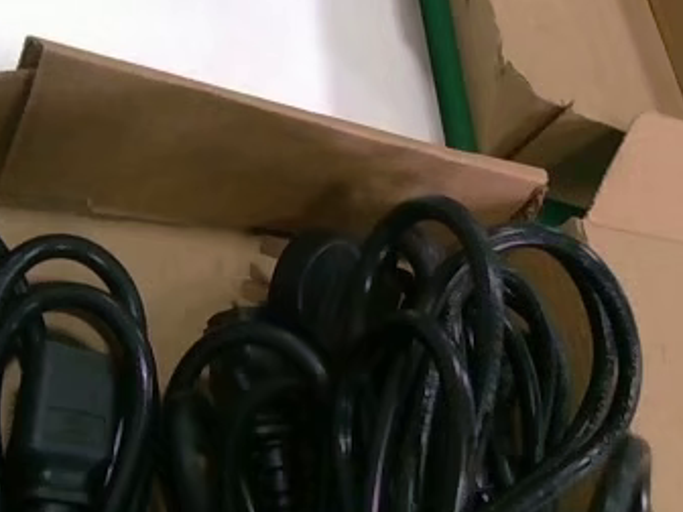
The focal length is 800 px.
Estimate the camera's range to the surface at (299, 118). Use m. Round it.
Somewhere near 0.23 m.

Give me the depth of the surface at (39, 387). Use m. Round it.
It's about 0.20 m away.

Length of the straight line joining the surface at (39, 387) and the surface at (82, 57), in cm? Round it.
Straight line: 8 cm.

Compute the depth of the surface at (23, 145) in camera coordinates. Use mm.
About 217 mm from the camera.

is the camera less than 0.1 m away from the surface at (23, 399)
nope

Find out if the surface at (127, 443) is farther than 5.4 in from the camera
yep

